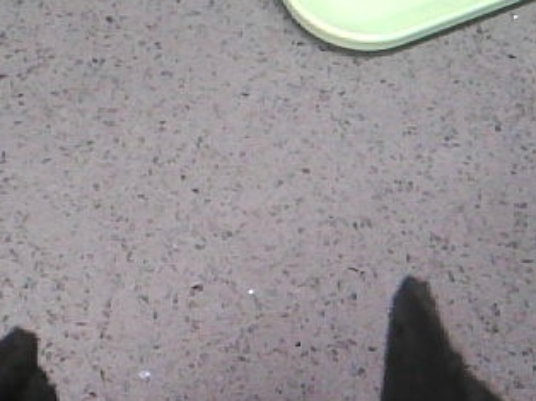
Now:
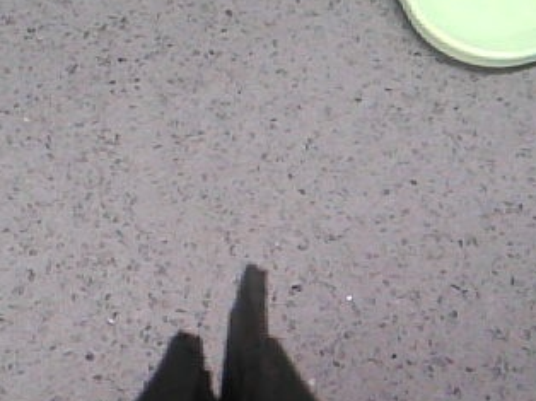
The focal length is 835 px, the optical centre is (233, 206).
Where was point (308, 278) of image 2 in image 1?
[208, 277]
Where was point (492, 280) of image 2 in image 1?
[388, 259]
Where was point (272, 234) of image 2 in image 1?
[169, 237]
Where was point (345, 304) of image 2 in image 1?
[247, 298]
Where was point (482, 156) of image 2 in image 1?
[370, 138]
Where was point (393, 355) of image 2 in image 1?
[297, 344]
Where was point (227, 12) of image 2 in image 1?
[108, 19]
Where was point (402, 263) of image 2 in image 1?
[299, 252]
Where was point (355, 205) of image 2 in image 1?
[250, 199]
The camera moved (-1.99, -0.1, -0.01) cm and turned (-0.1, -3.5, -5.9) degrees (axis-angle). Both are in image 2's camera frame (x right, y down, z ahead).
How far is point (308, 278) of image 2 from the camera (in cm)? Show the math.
Match in image 1: (208, 277)
Lens distortion: small
With the camera's turn undone = (208, 277) rotated by (0.1, 3.5, 5.9) degrees = (252, 275)
Parallax in x = 252 - 308 = -56 px
Pixels from centre = 252 - 233 = 19 px
Depth = (focal length × move right - pixels from centre × move ahead) / parallax = (835 × (-1.99) - 19 × (-0.01)) / (-56) = (-1661.65 - (-0.19)) / (-56) = -1661.46 / (-56) = 29.7 cm
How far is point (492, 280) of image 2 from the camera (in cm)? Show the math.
Match in image 1: (388, 259)
Lens distortion: small
With the camera's turn undone = (388, 259) rotated by (0.1, 3.5, 5.9) degrees = (435, 277)
Parallax in x = 435 - 492 = -57 px
Pixels from centre = 435 - 233 = 202 px
Depth = (focal length × move right - pixels from centre × move ahead) / parallax = (835 × (-1.99) - 202 × (-0.01)) / (-57) = (-1661.65 - (-2.02)) / (-57) = -1659.63 / (-57) = 29.1 cm
